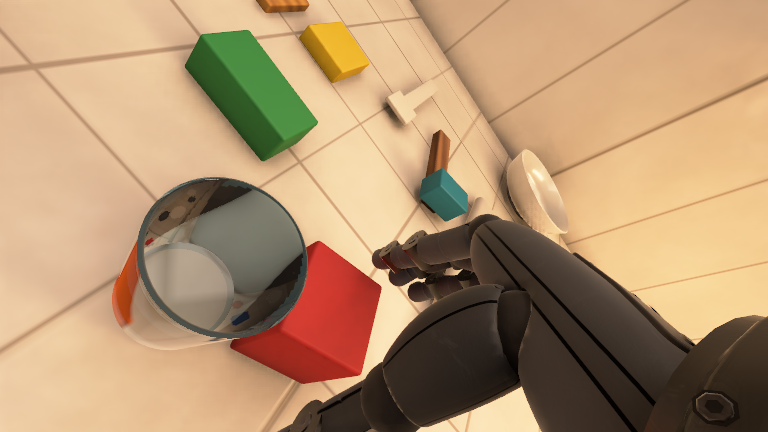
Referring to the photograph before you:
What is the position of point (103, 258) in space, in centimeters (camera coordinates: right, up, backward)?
(-12.2, -1.8, -14.7)

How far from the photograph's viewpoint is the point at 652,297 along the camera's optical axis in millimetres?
682

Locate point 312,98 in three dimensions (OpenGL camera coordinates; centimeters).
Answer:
(-6.2, 10.2, -29.3)

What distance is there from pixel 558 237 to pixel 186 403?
691mm

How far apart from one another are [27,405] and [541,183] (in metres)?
0.65

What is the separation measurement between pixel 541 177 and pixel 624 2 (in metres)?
0.27

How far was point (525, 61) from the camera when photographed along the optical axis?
567 mm

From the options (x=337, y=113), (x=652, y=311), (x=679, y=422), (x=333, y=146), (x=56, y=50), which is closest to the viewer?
(x=679, y=422)

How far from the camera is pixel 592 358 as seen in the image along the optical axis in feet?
0.19

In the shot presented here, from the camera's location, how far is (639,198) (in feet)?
1.97

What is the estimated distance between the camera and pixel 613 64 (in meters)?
0.52

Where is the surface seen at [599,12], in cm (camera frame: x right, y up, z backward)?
(31.8, 30.0, -49.9)

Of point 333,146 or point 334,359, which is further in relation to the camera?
point 333,146

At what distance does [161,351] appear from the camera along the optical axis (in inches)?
5.86

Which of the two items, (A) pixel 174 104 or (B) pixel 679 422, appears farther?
(A) pixel 174 104

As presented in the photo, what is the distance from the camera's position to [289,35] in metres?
0.30

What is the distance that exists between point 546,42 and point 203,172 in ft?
1.85

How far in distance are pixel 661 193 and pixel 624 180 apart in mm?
61

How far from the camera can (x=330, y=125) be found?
0.30m

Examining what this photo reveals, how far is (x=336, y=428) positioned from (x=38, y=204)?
0.15 metres

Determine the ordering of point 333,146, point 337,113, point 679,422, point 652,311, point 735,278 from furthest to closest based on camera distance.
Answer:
point 735,278 → point 337,113 → point 333,146 → point 652,311 → point 679,422

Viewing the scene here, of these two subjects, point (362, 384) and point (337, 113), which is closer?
point (362, 384)

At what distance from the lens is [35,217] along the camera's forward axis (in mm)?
137
